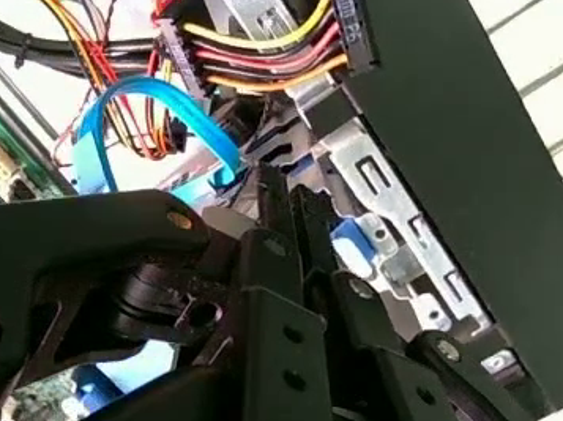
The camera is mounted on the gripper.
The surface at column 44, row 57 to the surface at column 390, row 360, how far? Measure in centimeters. 22.2 cm
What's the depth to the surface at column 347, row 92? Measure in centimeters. 16.7 cm
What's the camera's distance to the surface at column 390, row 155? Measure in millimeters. 173 mm
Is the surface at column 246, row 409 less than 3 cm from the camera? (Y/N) N
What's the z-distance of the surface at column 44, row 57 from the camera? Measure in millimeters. 265 mm
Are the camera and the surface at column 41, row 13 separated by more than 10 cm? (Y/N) Y
